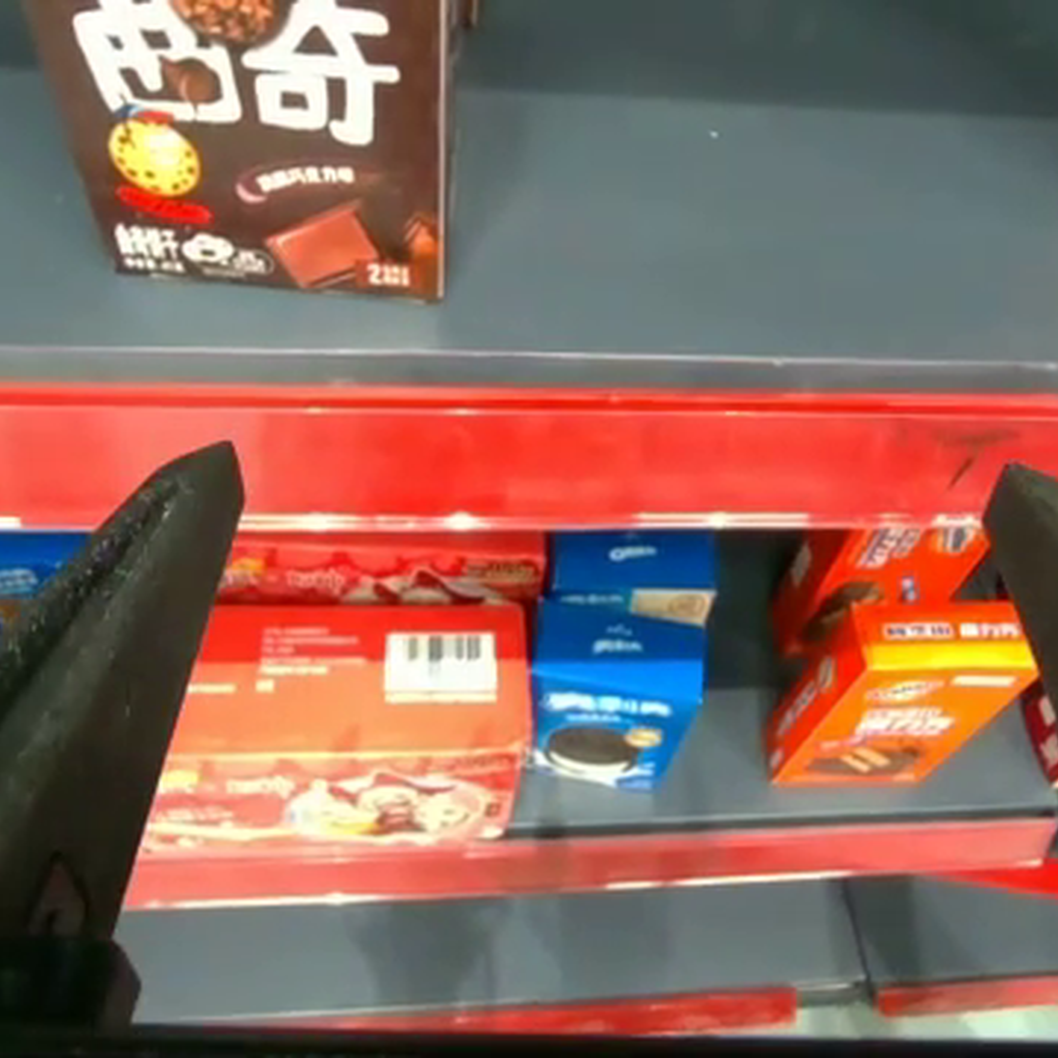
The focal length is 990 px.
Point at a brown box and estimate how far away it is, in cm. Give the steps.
Position in the image: (260, 142)
Edge pixels: (72, 149), (448, 149)
Size in the image = 448 − 72 = 376 px
Actual size ≈ 8.8 cm
Depth = focal length × actual size / size in the image = 990 × 8.8 / 376 = 23.2 cm
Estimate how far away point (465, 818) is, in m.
0.560
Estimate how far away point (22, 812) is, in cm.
7.6
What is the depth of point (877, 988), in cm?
95.7
